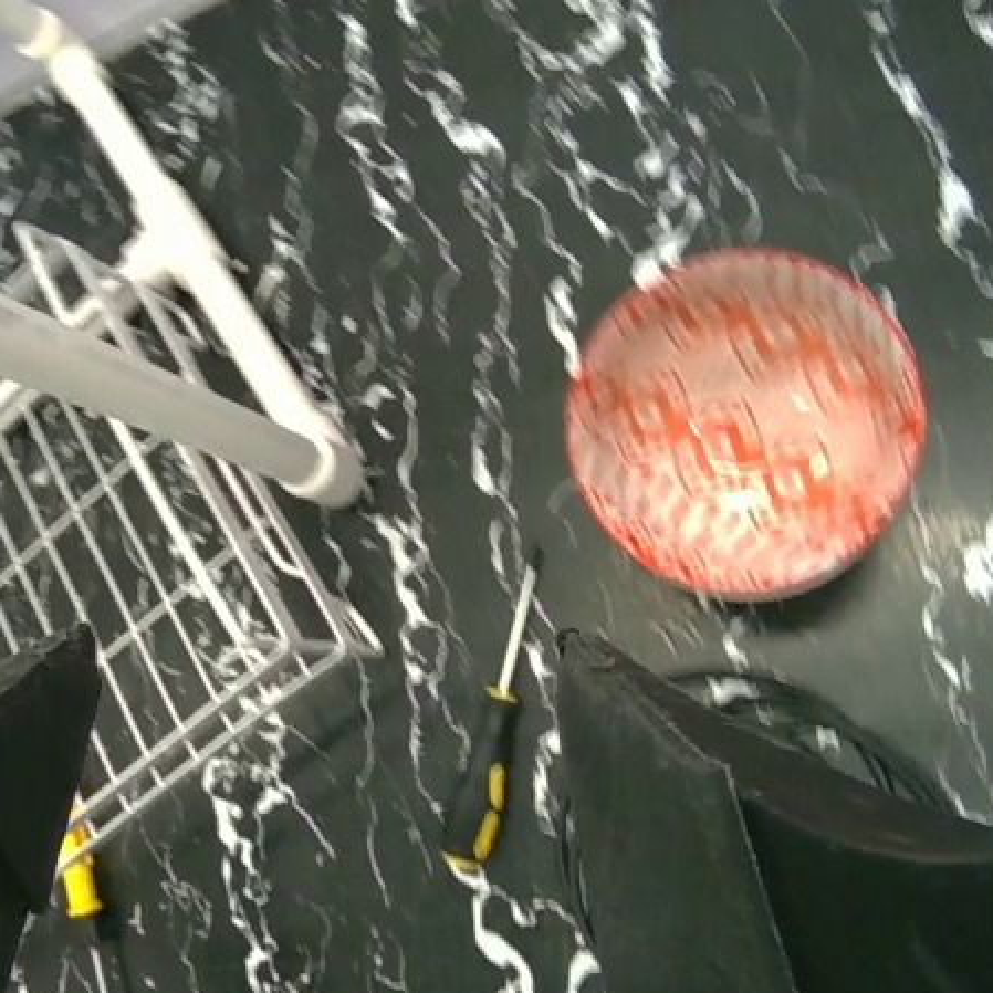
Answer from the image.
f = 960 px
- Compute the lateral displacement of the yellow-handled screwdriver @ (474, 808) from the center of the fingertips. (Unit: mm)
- 59 mm to the right
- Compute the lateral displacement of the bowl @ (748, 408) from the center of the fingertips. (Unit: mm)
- 159 mm to the right
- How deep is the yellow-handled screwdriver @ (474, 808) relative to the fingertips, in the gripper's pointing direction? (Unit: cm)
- 11.1 cm
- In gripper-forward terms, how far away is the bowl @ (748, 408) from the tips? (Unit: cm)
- 19.6 cm
